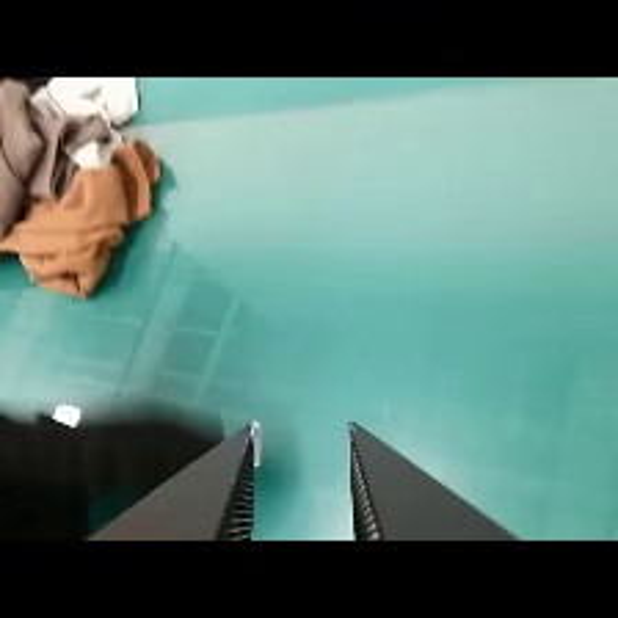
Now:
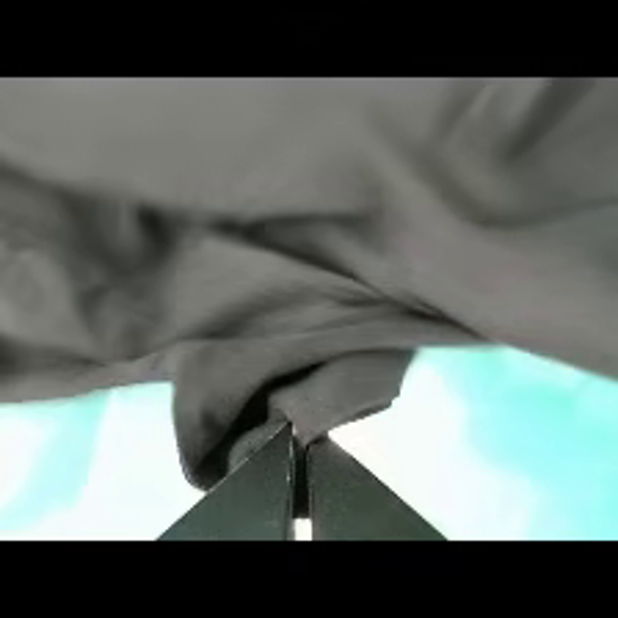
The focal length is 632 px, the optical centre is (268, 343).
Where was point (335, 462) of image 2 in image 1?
on the gripper
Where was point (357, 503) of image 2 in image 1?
on the gripper
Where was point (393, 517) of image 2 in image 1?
on the gripper
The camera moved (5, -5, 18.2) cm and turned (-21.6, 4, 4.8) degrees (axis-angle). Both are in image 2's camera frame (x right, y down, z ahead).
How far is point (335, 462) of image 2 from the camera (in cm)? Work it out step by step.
Same point in image 1: it moves with the camera, so can't triangulate
Estimated depth ≈ 13.9 cm
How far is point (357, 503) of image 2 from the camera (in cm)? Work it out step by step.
Same point in image 1: it moves with the camera, so can't triangulate
Estimated depth ≈ 11.9 cm
